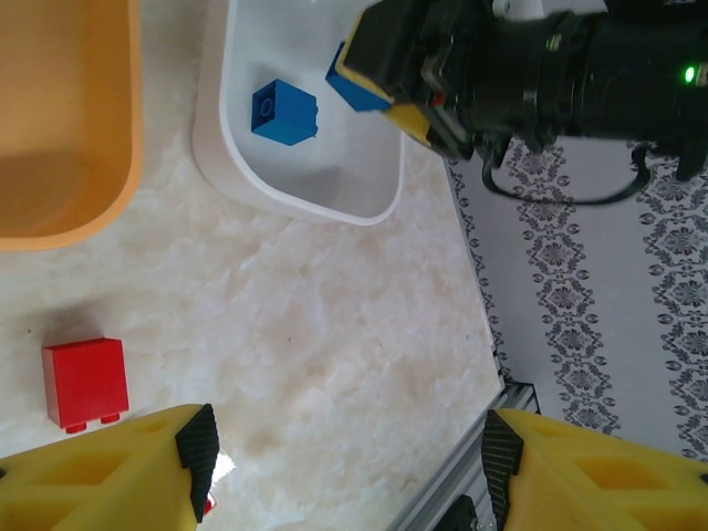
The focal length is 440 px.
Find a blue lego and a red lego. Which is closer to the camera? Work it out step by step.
Blue lego: pixel (283, 115), depth ≈ 31.6 cm
Red lego: pixel (84, 373), depth ≈ 21.7 cm
Comparison: 21.7 < 31.6
Closer: red lego
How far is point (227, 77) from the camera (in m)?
0.25
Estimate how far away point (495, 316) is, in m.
0.64
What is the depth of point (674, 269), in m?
0.47
